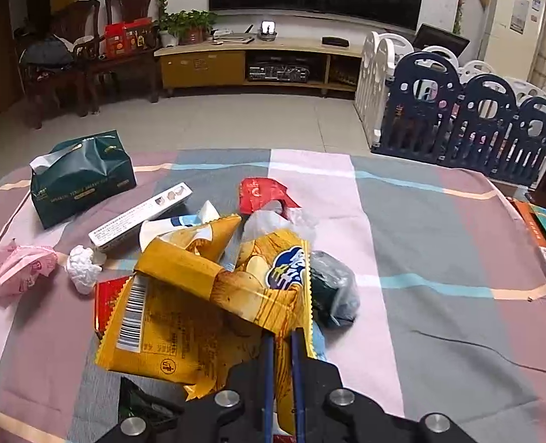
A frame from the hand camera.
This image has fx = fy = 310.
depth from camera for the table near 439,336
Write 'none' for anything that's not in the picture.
The distance from the camera to the table near 439,336 is 0.251 metres.
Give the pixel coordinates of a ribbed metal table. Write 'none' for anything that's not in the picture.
none
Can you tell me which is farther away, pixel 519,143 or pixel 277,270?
In terms of distance to the camera, between pixel 519,143 and pixel 277,270 the larger belongs to pixel 519,143.
